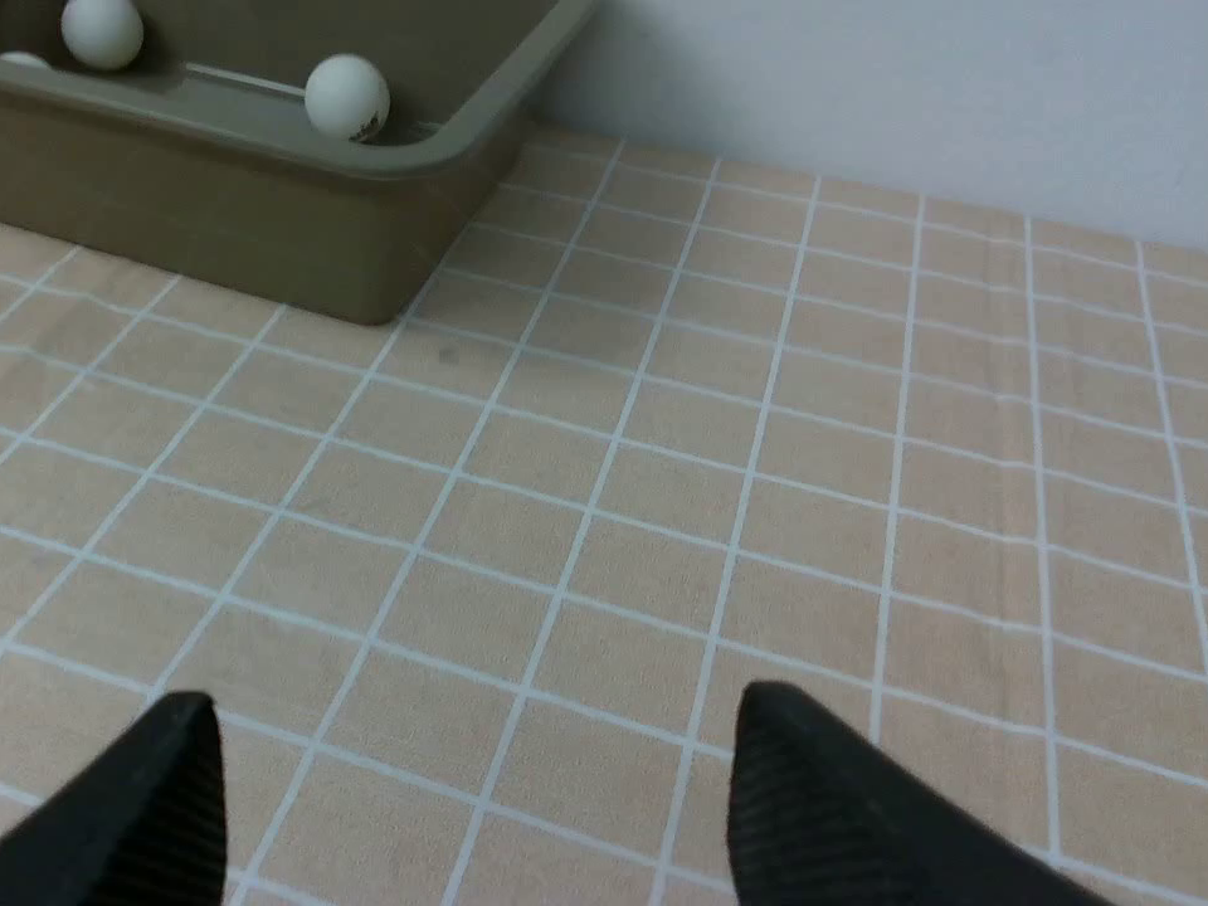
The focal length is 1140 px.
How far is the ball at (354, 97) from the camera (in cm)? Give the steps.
Real span ≈ 3.9 cm
Edge pixels: (306, 91), (389, 102)
Span in pixels = √((389 - 306)² + (102 - 91)²) = 84 px
Distance from the camera = focal length · real span / span in pixels = 1140 · 3.9 / 84 = 52.9 cm
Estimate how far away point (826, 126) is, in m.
0.55
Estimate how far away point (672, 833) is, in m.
0.30
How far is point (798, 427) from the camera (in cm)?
41.9
